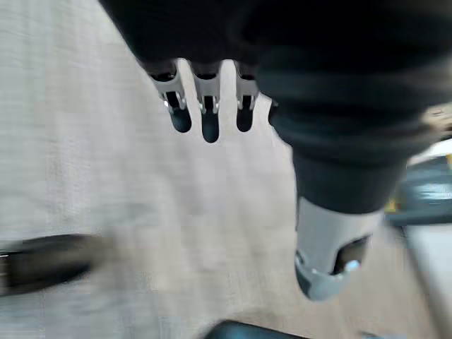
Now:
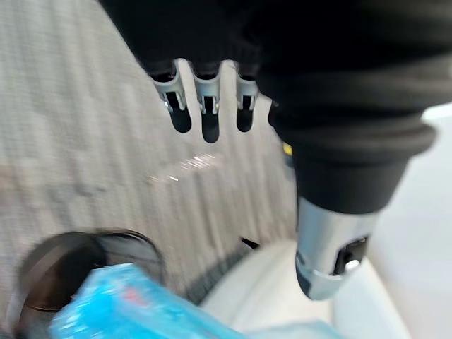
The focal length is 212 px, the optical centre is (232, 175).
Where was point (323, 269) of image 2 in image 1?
on the gripper
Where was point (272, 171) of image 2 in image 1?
[391, 240]
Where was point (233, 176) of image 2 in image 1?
hidden
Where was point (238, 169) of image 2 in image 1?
hidden
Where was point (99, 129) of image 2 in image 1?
[233, 195]
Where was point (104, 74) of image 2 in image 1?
[236, 137]
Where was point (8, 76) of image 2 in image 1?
[160, 142]
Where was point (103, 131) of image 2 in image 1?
[236, 198]
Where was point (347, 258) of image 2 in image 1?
on the gripper
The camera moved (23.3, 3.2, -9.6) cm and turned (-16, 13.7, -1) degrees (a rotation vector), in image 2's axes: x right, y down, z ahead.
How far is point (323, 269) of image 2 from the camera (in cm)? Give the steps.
In image 1: it moves with the camera, so can't triangulate
Depth by eye: about 7.0 cm
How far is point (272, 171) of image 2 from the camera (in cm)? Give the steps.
In image 1: (391, 240)
Lens distortion: small
With the camera's turn undone = (391, 240) rotated by (16, -13.7, 1) degrees = (318, 176)
Parallax in x = 318 - 272 = 46 px
Pixels from centre = 318 - 232 = 86 px
Depth = (focal length * move right - pixels from centre * move ahead) / parallax = (212 * 23.3 - 86 * (-9.6)) / 46 = (4939.6 - (-825.6)) / 46 = 5765.2 / 46 = 125.3 cm
